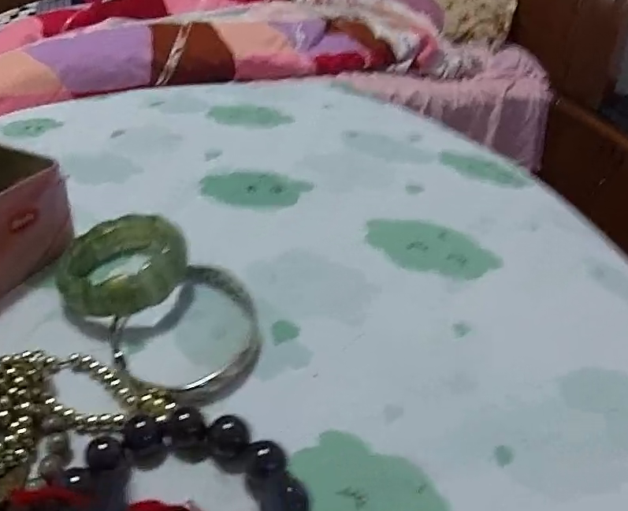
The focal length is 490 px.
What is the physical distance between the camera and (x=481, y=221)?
27.3 cm

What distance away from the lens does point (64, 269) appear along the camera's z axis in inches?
7.49

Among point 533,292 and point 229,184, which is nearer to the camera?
point 533,292

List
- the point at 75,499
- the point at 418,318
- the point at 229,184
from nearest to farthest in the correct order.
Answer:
1. the point at 75,499
2. the point at 418,318
3. the point at 229,184

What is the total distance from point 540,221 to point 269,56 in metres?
0.898

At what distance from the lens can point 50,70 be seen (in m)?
0.800

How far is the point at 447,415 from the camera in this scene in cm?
16.1

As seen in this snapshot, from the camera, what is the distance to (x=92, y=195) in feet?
0.891

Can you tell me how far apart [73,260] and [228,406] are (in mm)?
105

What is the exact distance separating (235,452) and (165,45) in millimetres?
976

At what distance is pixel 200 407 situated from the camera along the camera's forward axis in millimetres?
155

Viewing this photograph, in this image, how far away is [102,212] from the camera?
25.7 cm

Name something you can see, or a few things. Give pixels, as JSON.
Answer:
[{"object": "dark bead bracelet", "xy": [203, 442]}, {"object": "silver bangle", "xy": [195, 332]}, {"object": "green jade bangle", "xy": [124, 265]}]

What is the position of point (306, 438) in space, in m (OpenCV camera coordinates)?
(-0.001, 0.059, 0.149)

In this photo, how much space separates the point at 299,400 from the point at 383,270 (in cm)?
8.7

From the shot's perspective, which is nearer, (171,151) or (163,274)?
(163,274)

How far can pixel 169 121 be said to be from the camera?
1.211 ft

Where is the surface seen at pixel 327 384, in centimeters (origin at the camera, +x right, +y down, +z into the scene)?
(0.5, 4.5, 16.9)
